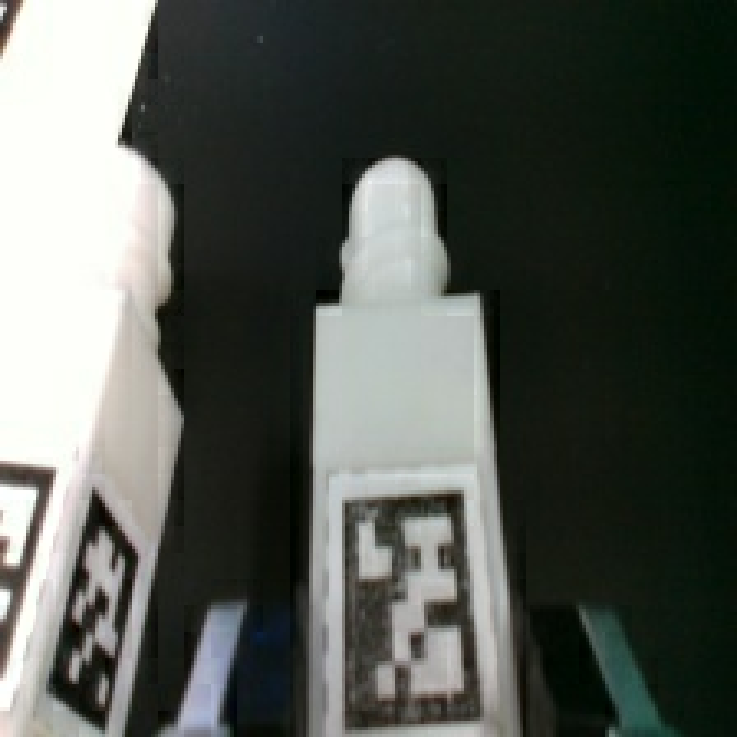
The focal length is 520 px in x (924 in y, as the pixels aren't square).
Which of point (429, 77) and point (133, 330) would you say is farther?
point (429, 77)

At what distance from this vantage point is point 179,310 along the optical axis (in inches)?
5.15

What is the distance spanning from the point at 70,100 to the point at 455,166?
0.367ft

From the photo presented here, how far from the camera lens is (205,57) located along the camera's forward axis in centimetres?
15.8

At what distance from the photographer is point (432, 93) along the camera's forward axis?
0.491 ft

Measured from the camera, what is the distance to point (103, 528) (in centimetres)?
9.1

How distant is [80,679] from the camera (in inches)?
3.38

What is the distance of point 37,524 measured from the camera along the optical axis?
8.3cm

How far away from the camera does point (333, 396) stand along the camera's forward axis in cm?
8.2

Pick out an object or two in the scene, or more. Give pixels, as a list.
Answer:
- leg (403, 462)

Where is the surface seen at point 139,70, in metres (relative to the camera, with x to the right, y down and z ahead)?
(-0.070, -0.049, 0.156)

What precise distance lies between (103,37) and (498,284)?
12.6 cm

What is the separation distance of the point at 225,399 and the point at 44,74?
3.51 inches

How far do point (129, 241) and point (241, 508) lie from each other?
0.039m

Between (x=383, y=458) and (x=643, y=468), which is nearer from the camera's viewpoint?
(x=383, y=458)

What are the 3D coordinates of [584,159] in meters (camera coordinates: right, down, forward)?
(0.057, -0.031, 0.141)

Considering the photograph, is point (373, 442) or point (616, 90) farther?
point (616, 90)

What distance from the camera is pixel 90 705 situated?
3.49 inches
